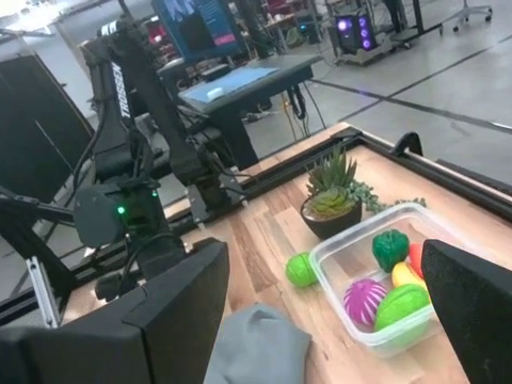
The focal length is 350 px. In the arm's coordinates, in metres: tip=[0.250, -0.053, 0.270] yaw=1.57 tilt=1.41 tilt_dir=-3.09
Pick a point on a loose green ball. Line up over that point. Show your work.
Loose green ball: at (300, 270)
Going straight down, the gripper lands: below the picture
Offset right in the picture ≈ -0.082 m
Offset up in the picture ≈ 0.287 m
Picture right, in the arm's axes = (cos(yaw), sin(yaw)) = (cos(1.57), sin(1.57)) = (0.001, 1.000)
Picture up, in the arm's axes = (-sin(yaw), cos(yaw)) = (-1.000, 0.001)
Move = offset right × picture right + offset up × picture up = -0.082 × (0.001, 1.000) + 0.287 × (-1.000, 0.001) = (-0.287, -0.082) m
Target = tip + move = (0.250, -0.053) + (-0.287, -0.082) = (-0.037, -0.135) m
Distance to move = √((-0.287)² + (-0.082)²) = 0.298 m
Lined up already (within 0.02 m)? 0.298 ≥ 0.02, so no
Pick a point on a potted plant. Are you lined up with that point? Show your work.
Potted plant: at (332, 197)
Going straight down, the gripper lands: below the picture
Offset right in the picture ≈ -0.015 m
Offset up in the picture ≈ 0.378 m
Picture right, in the arm's axes = (cos(yaw), sin(yaw)) = (cos(1.57), sin(1.57)) = (0.001, 1.000)
Picture up, in the arm's axes = (-sin(yaw), cos(yaw)) = (-1.000, 0.001)
Move = offset right × picture right + offset up × picture up = -0.015 × (0.001, 1.000) + 0.378 × (-1.000, 0.001) = (-0.378, -0.015) m
Target = tip + move = (0.250, -0.053) + (-0.378, -0.015) = (-0.128, -0.068) m
Distance to move = √((-0.378)² + (-0.015)²) = 0.378 m
Lined up (within 0.02 m)? 0.378 ≥ 0.02, so no
